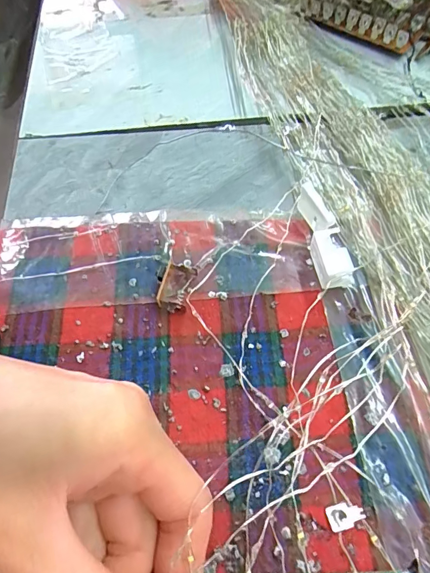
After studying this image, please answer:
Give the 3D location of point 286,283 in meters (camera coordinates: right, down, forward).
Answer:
(0.034, -0.002, 0.197)

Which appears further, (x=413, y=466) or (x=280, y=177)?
(x=280, y=177)

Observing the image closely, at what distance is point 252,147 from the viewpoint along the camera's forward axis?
0.796 ft

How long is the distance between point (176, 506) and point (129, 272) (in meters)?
0.109

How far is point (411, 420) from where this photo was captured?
166mm

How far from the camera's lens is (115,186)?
227 millimetres

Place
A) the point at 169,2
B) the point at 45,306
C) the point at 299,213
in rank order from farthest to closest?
the point at 169,2 → the point at 299,213 → the point at 45,306

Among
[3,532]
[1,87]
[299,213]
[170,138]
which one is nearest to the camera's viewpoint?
[3,532]

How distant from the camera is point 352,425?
0.548ft

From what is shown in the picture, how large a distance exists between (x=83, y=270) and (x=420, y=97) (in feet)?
0.766

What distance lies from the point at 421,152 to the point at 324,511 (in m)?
0.203

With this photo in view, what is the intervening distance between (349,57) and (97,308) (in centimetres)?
23.5

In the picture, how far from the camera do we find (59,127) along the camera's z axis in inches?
9.83

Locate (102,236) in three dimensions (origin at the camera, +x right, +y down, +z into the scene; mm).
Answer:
(-58, -26, 207)

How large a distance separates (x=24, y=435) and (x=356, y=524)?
0.123 metres

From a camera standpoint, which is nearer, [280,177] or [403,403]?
[403,403]

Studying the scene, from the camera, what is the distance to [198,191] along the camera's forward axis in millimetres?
226

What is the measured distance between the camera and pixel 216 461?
6.32 inches

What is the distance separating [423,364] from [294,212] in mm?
94

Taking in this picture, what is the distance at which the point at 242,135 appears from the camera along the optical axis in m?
0.247

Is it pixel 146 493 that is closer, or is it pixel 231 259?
pixel 146 493

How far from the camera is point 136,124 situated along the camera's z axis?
0.815 feet

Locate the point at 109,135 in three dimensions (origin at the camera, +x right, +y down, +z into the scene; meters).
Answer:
(-0.065, -0.092, 0.245)
